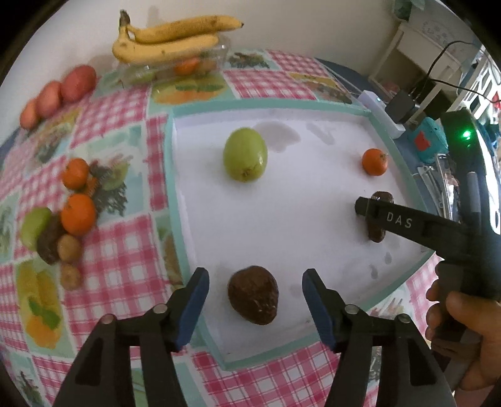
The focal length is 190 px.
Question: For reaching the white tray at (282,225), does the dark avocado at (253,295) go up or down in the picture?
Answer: Up

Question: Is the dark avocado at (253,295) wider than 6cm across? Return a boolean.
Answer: False

